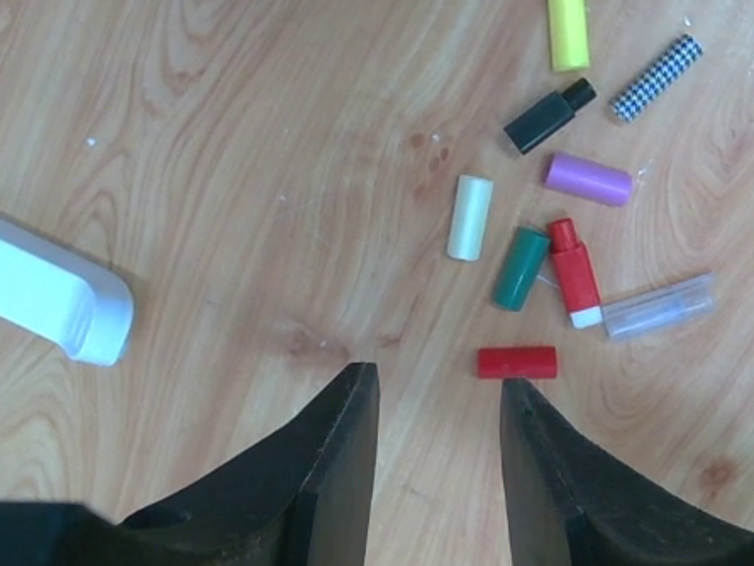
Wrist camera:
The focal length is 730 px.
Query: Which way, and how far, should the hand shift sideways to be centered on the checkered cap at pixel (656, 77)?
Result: Right: 7.4 cm.
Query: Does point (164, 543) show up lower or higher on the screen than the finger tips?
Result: Lower.
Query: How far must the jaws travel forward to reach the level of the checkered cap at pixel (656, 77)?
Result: 14.2 cm.
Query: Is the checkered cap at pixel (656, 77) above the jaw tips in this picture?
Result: Yes.
